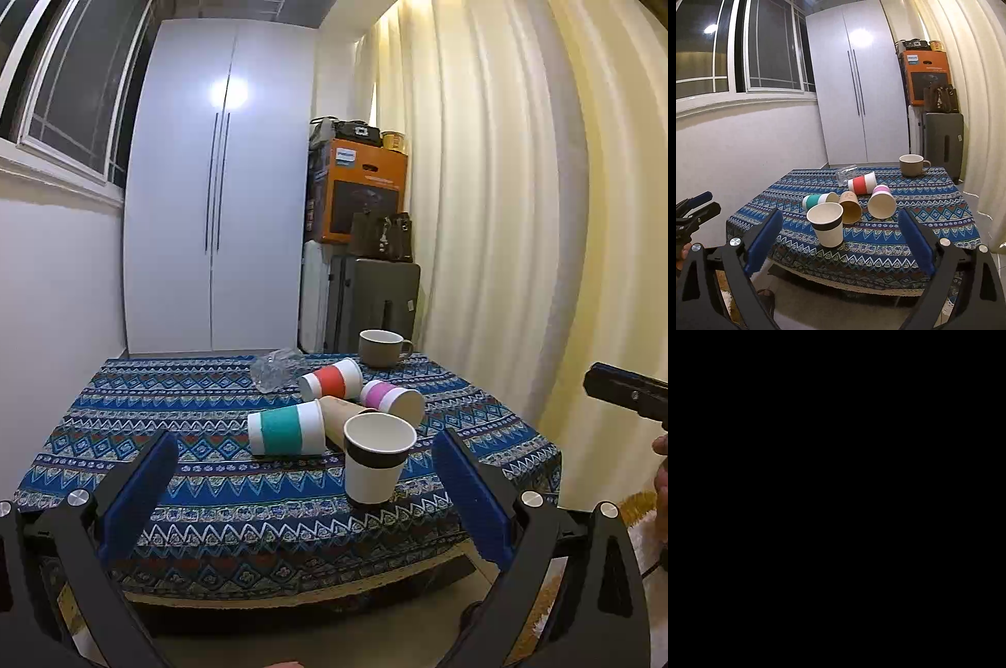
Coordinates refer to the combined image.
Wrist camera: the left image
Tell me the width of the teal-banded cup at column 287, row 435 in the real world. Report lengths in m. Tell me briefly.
Looks like 0.061m.
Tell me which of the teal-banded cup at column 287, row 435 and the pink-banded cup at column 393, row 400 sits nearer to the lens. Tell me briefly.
That's the teal-banded cup.
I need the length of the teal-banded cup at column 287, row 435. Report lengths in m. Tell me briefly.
I'd put the teal-banded cup at column 287, row 435 at 0.091m.
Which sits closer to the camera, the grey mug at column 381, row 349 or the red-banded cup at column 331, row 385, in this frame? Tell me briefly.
That would be the red-banded cup.
